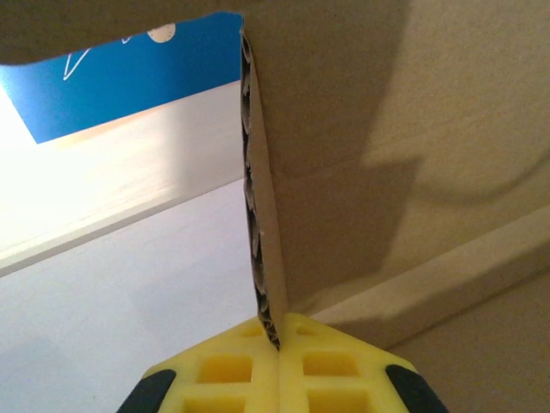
In terms of distance to the camera, between the surface at (239, 384) and the surface at (78, 362) the larger belongs to the surface at (78, 362).
Relative to the camera, the surface at (71, 284) sits at a depth of 36.2 cm.
Between the surface at (169, 216) and the surface at (387, 33), the one lying at greater depth is the surface at (169, 216).
From the lens, the surface at (61, 99) is about 40.1 cm away.
By my estimate, the surface at (195, 279) is 32.2 cm from the camera.
As the crow flies, the surface at (61, 99) to the surface at (387, 33) is 43.4 cm.
